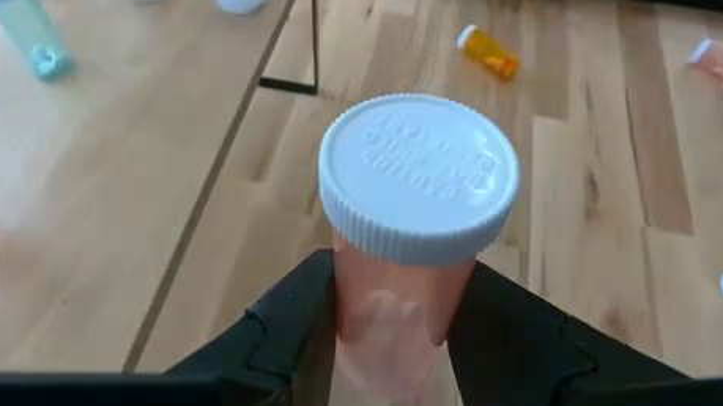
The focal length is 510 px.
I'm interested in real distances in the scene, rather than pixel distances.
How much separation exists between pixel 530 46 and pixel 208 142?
1.263 feet

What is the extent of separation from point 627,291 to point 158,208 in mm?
341

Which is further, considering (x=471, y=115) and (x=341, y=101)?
(x=341, y=101)

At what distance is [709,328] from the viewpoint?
14.93 inches

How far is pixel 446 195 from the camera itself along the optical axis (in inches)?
2.76

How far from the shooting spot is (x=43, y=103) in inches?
11.11

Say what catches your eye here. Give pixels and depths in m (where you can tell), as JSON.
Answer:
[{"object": "orange bottle", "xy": [489, 49], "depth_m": 0.500}, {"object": "clear bottle", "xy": [14, 14]}, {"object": "pink bottle", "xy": [405, 254], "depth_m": 0.069}]

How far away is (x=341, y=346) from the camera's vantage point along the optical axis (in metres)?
0.103

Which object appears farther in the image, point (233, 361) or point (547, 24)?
point (547, 24)

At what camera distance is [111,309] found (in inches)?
8.85

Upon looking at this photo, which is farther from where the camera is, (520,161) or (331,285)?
(520,161)

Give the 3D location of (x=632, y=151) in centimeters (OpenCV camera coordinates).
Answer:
(24.4, -4.6, 46.1)

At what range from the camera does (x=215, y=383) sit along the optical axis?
0.116 ft

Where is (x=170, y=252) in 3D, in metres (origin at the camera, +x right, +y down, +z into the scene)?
(-0.090, 0.023, 0.239)

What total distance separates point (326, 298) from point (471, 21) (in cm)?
52.5

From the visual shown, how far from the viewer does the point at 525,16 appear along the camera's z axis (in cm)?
55.2

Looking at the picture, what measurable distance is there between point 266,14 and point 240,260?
18.4 centimetres

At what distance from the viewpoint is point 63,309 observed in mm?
223
